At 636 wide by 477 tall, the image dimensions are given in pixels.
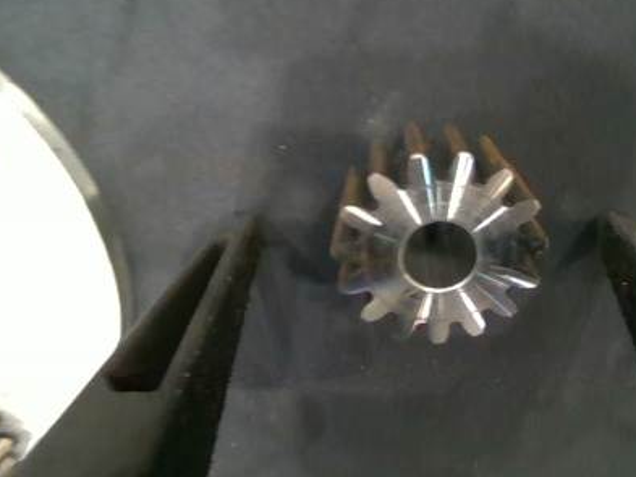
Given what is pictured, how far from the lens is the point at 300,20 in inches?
4.30

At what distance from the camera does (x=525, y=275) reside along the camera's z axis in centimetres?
10.4

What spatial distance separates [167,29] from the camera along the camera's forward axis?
11.3 centimetres

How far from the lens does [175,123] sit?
12.2cm

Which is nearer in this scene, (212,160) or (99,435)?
(99,435)

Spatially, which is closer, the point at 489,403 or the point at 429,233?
the point at 429,233

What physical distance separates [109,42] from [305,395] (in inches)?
4.00

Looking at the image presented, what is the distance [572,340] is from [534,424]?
32 millimetres

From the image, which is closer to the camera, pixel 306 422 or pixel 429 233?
pixel 429 233

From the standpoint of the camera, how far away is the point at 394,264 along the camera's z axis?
108 mm

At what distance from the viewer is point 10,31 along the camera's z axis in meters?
0.117

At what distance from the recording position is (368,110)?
4.54 inches

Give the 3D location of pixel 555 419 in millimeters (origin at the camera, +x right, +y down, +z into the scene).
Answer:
(71, 54, 147)

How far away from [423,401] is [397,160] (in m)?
0.074

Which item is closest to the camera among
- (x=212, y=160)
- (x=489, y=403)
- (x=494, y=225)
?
(x=494, y=225)

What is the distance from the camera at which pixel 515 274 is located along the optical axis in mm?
104

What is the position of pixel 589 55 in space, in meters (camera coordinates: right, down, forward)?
(0.057, -0.038, 0.105)

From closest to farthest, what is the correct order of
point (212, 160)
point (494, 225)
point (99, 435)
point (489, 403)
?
1. point (99, 435)
2. point (494, 225)
3. point (212, 160)
4. point (489, 403)

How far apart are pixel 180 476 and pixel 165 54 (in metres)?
0.083

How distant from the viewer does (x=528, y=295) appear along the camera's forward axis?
130mm

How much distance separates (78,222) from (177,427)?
68mm

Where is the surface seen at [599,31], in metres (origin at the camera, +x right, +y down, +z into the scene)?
(0.058, -0.043, 0.103)

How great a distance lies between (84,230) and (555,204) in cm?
11.0
